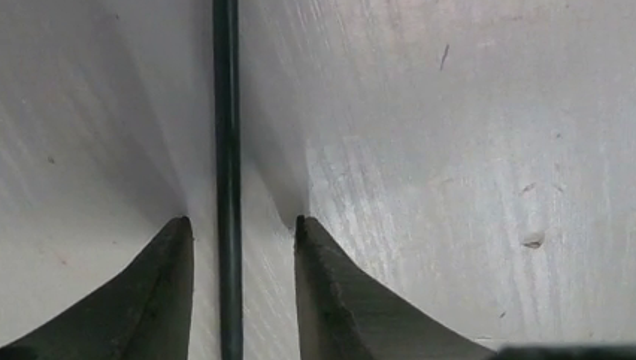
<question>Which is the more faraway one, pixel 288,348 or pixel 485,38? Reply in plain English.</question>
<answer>Pixel 288,348 is deeper.</answer>
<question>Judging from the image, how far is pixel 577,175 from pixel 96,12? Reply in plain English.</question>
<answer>It's about 11.3 centimetres.</answer>
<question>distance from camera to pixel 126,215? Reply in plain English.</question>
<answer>Close to 14.4 centimetres.</answer>
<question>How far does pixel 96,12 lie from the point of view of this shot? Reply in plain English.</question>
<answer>The depth is 11.3 centimetres.</answer>
